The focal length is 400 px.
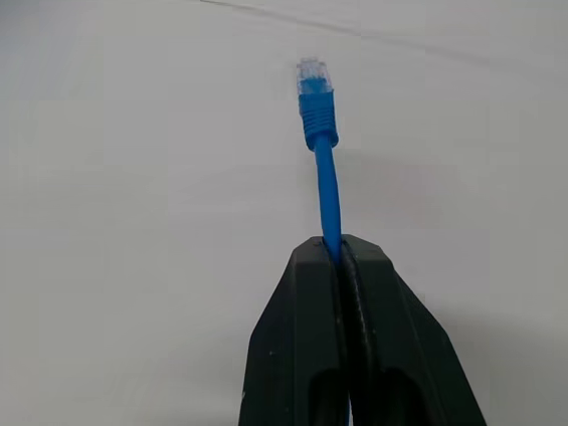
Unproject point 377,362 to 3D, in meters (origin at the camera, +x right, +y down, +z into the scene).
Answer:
(0.014, 0.023, 0.059)

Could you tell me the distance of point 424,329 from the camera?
6.5 cm

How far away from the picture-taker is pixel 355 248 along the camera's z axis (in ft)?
0.270

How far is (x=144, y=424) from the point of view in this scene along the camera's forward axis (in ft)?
0.401

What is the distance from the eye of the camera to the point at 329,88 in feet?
0.355

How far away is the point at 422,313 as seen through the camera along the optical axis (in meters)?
0.068

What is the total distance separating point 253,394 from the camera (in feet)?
0.191

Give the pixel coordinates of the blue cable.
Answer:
(325, 188)

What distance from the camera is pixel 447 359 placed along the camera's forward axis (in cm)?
6.1

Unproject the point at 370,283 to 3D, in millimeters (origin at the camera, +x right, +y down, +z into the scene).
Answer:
(15, 13, 70)

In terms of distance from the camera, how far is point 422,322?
0.217ft
